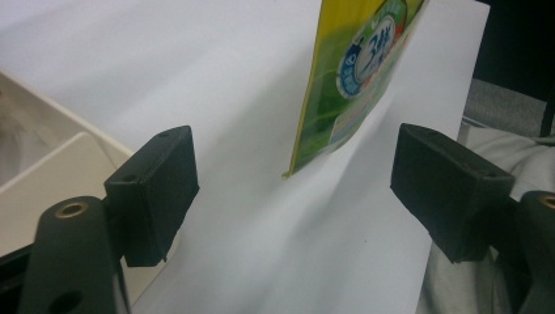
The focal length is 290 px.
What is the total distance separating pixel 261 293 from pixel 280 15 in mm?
322

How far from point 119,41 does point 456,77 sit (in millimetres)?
360

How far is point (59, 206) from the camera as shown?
0.236 feet

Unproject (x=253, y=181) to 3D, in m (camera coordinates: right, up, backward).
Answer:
(-0.017, -0.017, -0.205)

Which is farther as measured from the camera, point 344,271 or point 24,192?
point 344,271

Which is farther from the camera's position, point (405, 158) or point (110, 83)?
point (110, 83)

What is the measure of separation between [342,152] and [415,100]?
10.8cm

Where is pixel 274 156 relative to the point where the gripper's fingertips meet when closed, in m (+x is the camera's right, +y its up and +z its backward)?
(-0.007, -0.004, -0.112)

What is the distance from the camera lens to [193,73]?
27.2 cm

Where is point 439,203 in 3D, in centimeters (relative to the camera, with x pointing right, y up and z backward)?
(4.8, -1.4, -8.3)

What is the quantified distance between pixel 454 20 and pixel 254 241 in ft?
1.350

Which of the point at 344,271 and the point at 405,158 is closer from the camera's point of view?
the point at 405,158

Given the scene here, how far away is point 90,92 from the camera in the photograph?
24.5 cm

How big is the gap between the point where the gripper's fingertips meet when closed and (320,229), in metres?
0.097

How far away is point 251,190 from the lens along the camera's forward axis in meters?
0.200

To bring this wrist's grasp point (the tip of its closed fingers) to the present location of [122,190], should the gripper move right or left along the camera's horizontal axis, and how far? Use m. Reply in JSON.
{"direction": "left", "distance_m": 0.044}

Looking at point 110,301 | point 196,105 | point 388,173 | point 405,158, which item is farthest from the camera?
point 196,105

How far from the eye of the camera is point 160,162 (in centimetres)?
8.1

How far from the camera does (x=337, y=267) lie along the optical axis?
172 mm

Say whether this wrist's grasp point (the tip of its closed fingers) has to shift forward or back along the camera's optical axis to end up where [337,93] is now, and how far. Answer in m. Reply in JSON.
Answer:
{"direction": "forward", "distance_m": 0.026}

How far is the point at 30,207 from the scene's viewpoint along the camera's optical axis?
136mm

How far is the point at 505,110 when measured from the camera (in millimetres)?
1226

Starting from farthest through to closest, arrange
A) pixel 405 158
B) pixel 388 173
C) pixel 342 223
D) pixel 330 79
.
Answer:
pixel 388 173 → pixel 342 223 → pixel 330 79 → pixel 405 158

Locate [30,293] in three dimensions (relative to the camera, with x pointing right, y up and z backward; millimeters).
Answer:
(-43, -24, -49)

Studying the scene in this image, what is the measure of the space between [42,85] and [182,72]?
118 mm

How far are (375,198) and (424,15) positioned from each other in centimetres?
32.2

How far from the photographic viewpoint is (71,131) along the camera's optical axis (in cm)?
17.3
